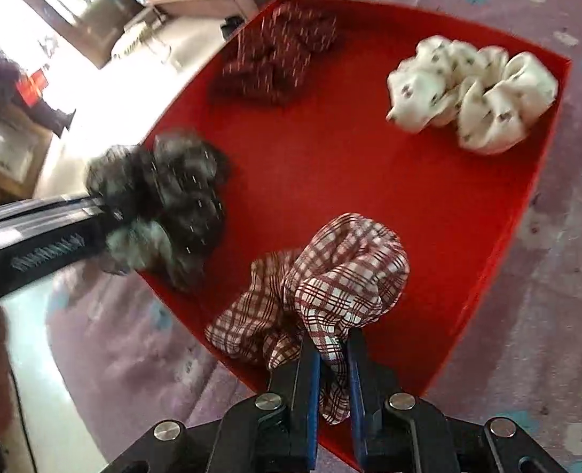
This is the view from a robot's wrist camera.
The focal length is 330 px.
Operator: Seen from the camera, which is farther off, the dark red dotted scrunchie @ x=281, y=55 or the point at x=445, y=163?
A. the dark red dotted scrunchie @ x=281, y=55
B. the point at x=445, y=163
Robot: A
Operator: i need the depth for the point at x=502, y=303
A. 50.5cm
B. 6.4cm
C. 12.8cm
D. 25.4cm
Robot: C
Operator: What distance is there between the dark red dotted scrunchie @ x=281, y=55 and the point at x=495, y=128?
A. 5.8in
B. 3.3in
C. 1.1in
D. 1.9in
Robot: A
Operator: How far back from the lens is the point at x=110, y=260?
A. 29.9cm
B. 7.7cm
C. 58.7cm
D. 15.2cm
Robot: D
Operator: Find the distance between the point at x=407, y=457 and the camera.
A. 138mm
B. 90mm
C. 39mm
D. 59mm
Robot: D
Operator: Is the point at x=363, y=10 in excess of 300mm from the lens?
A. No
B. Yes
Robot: A
